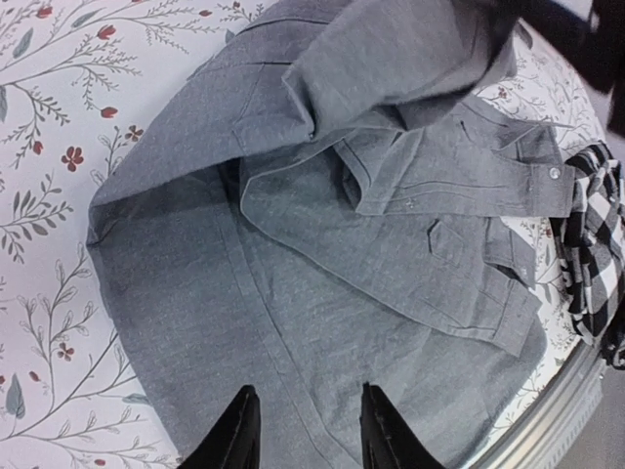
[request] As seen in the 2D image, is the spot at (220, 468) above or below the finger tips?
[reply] Below.
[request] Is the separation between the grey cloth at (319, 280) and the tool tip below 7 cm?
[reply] Nope.
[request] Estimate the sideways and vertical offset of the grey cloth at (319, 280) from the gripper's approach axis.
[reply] Right: 0.6 cm, down: 3.6 cm.
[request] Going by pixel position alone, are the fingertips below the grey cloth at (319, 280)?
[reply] Yep.
